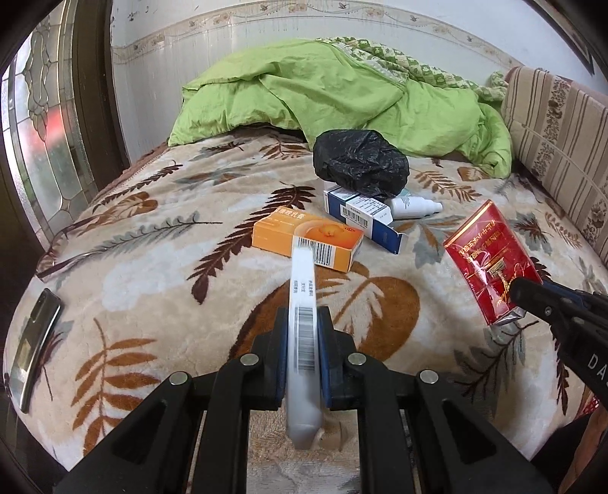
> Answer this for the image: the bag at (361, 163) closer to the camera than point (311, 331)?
No.
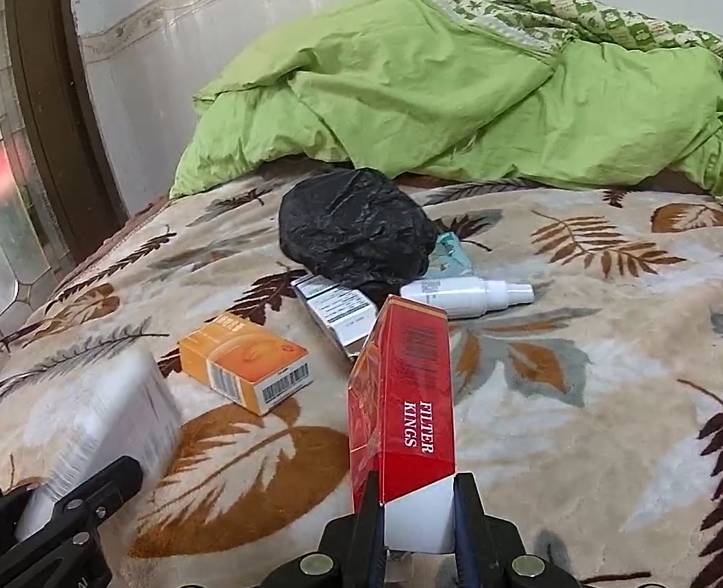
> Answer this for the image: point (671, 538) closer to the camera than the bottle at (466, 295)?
Yes.
